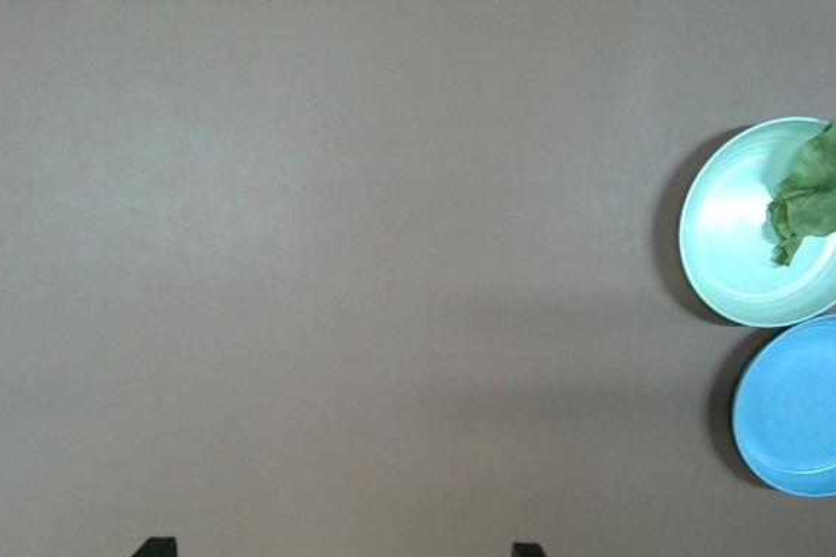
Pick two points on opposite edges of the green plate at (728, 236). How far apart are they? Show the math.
Actual span: about 19.2 cm
Edges: (745, 130), (771, 325)
Apparent span = sqrt((771 - 745)^2 + (325 - 130)^2) = 197 px
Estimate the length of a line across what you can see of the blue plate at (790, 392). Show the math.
Actual span: about 17.5 cm
Edges: (787, 331), (787, 492)
Apparent span = 492 - 331 = 161 px
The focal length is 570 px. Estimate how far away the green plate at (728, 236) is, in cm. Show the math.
Depth = focal length * actual span / apparent span = 570 * 19.2 / 197 = 55.6 cm
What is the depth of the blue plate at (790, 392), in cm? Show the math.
Depth = focal length * actual span / apparent span = 570 * 17.5 / 161 = 62.0 cm
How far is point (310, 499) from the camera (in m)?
0.620
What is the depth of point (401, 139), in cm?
54.9
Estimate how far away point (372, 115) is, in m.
0.545
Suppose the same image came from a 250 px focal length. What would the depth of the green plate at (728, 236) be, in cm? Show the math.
Depth = focal length * actual span / apparent span = 250 * 19.2 / 197 = 24.4 cm
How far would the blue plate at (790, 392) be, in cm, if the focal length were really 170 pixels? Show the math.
Depth = focal length * actual span / apparent span = 170 * 17.5 / 161 = 18.5 cm
